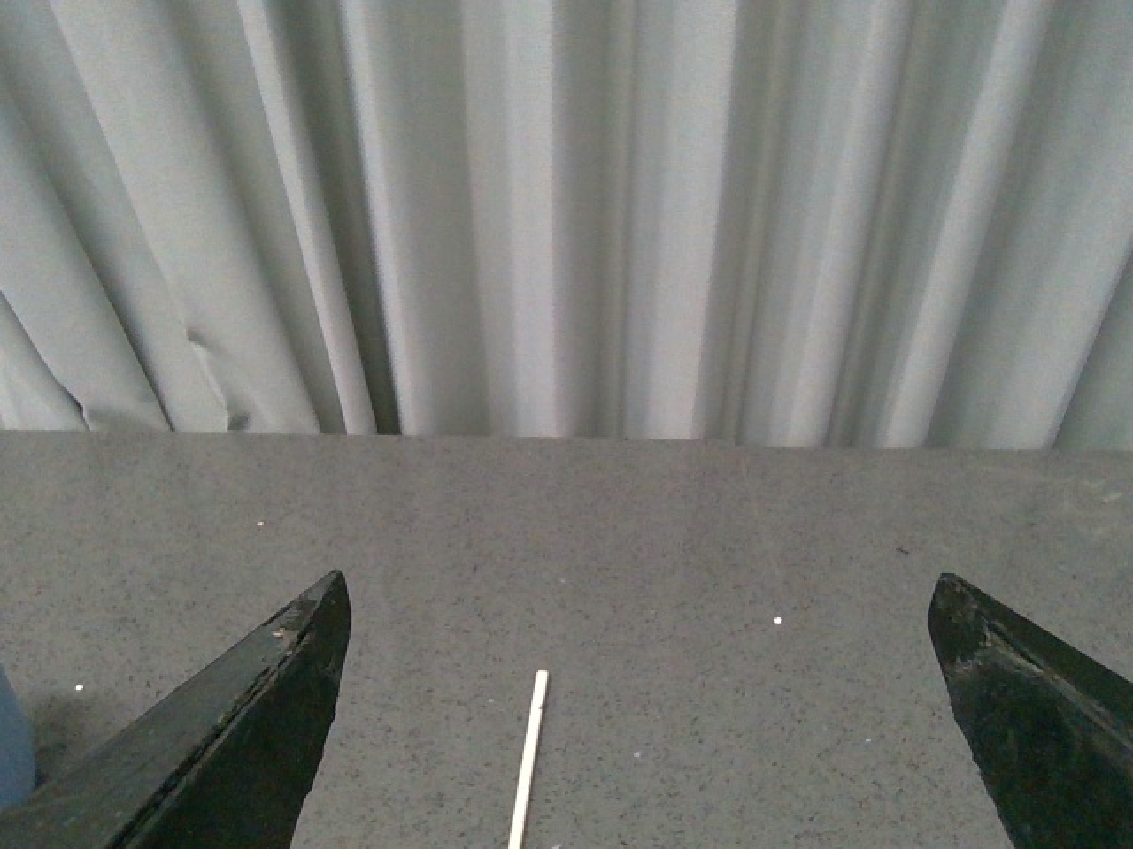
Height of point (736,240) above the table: 18.5 cm
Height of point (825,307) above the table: 13.1 cm
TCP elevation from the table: 28.6 cm
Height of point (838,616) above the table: 0.0 cm
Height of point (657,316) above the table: 11.6 cm
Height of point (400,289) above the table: 14.8 cm
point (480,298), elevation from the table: 12.4 cm
